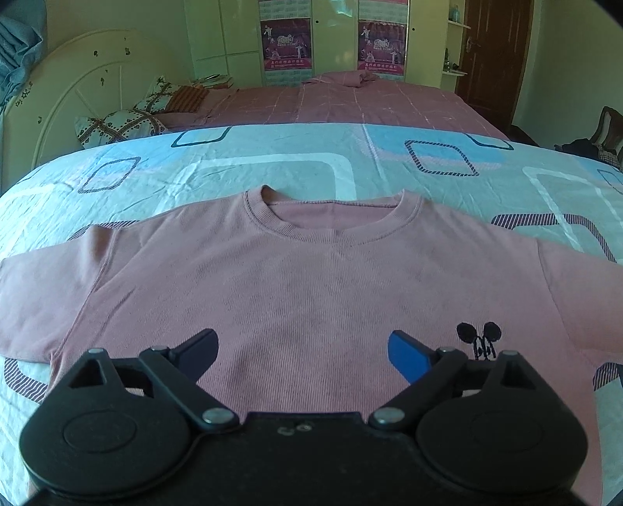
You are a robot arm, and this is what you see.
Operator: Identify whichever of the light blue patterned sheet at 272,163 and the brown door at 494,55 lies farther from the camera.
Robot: the brown door
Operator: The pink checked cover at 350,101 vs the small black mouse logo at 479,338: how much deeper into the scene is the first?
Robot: 102.9 cm
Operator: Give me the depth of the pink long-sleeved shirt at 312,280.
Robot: 23.8 cm
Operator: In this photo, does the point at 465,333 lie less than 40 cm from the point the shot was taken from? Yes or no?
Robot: yes
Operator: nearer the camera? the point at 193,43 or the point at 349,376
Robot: the point at 349,376
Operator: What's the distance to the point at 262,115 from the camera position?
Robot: 128.1 cm
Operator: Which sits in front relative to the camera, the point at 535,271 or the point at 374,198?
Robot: the point at 535,271
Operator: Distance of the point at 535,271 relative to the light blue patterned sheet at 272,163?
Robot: 36.4 cm
